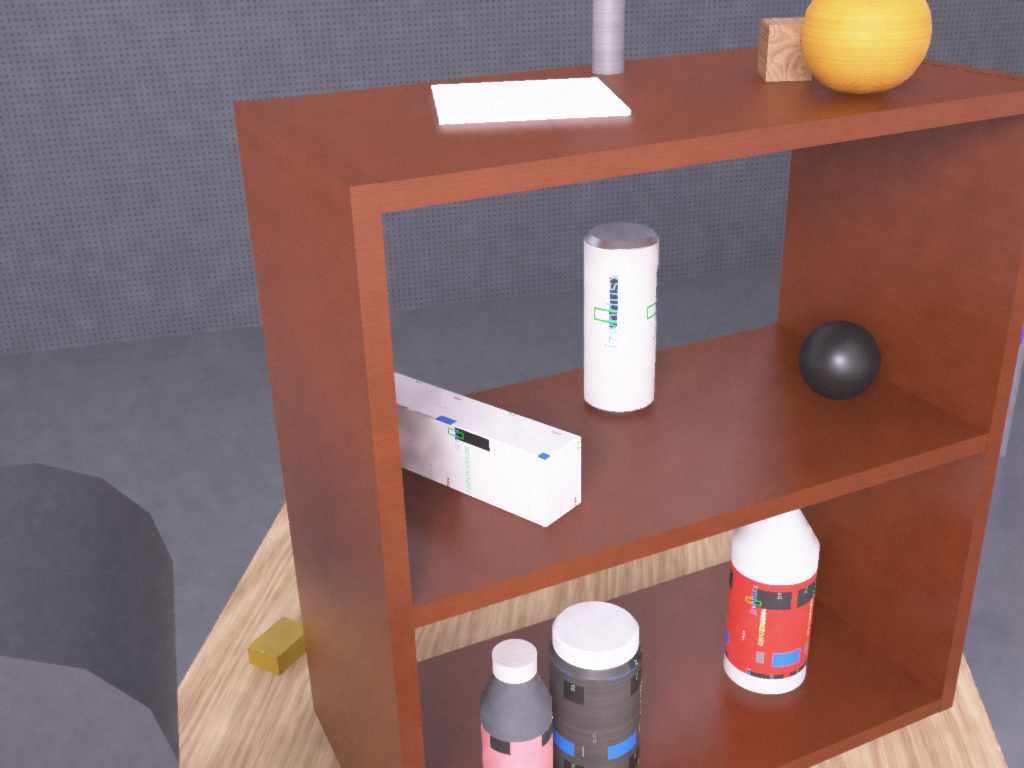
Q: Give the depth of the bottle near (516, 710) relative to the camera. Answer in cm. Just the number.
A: 72.6
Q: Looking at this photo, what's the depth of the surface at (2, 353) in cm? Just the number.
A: 350.4
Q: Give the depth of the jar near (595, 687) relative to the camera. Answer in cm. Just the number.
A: 74.2
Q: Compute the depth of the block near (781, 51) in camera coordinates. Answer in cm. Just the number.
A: 70.0
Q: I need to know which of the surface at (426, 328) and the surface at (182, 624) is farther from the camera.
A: surface at (426, 328)
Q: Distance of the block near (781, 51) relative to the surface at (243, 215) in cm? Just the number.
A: 301.2
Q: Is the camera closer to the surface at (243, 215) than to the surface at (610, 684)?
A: Nope.
